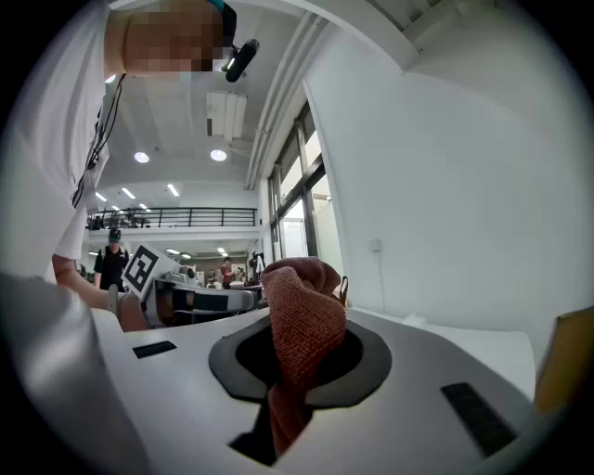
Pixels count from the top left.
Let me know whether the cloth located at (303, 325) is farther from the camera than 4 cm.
Yes

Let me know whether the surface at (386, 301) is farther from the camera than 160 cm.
No

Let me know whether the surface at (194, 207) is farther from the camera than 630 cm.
No

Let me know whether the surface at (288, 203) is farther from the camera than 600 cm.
No

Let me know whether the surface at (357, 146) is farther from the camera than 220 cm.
No

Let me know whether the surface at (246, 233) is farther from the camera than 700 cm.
No

